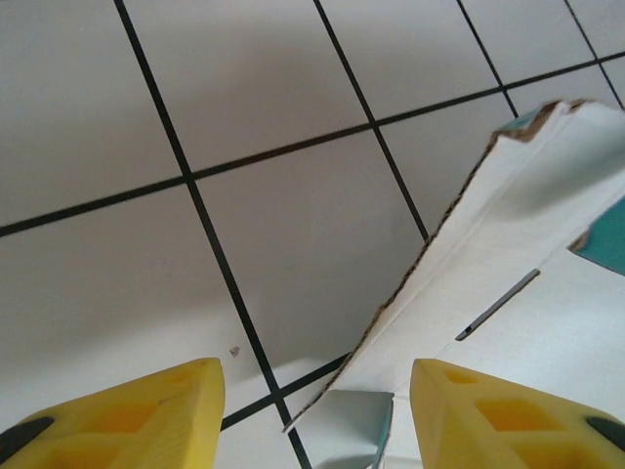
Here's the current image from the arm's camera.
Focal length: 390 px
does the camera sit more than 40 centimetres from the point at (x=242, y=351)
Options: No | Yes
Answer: No
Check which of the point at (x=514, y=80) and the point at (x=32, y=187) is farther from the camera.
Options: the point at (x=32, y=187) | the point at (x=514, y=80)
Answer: the point at (x=514, y=80)
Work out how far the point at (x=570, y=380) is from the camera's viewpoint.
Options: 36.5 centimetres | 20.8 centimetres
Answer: 20.8 centimetres
